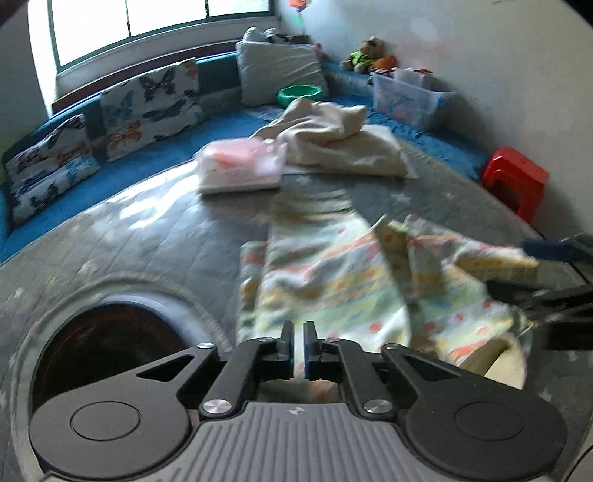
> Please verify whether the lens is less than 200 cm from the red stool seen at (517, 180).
yes
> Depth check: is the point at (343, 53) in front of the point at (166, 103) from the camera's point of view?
no
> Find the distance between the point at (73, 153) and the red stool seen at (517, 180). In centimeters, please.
225.0
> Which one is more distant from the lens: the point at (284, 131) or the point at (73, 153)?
point at (73, 153)
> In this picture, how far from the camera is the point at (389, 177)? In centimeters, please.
40.5
